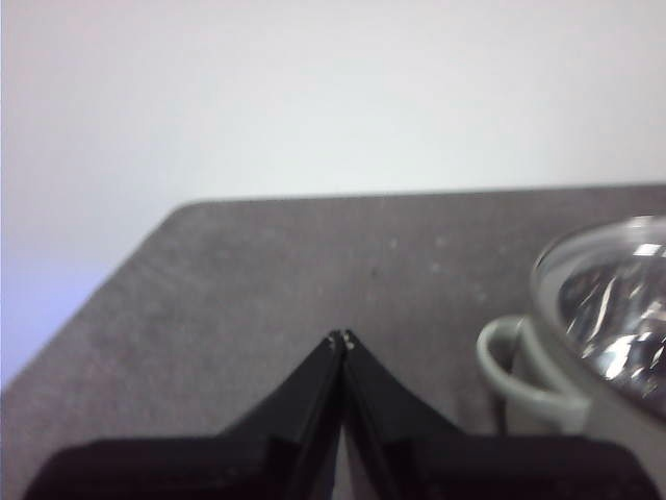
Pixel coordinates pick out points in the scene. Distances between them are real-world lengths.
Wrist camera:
How long would a straight line from the spot at [411, 317] to the spot at [109, 235] be? 62.0 centimetres
Order the spot at [375, 459] and the spot at [411, 317] by distance to the camera: which is closest? The spot at [375, 459]
Tell me: the spot at [258, 102] or the spot at [433, 270], which is nearer the camera? The spot at [433, 270]
Need the closer of the spot at [472, 398] and the spot at [109, 235] to the camera. The spot at [472, 398]
